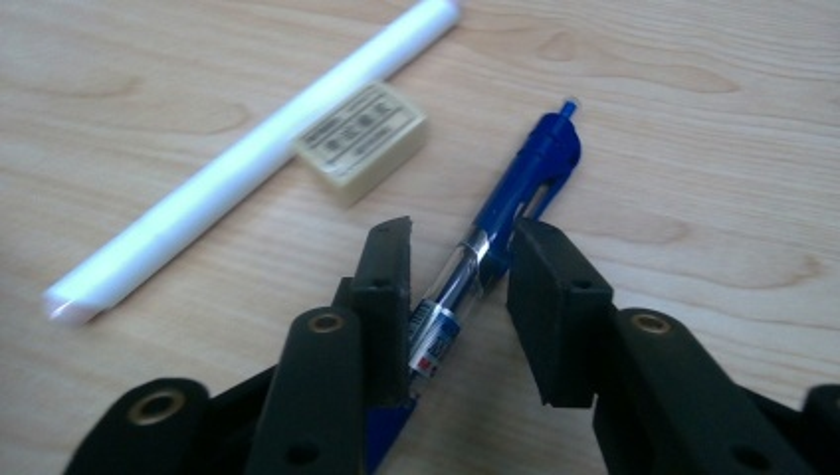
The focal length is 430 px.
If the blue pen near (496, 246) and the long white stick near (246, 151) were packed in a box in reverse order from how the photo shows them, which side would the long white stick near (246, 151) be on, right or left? right
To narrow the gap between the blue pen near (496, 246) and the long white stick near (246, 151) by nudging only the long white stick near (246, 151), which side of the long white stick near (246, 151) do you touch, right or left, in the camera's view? left
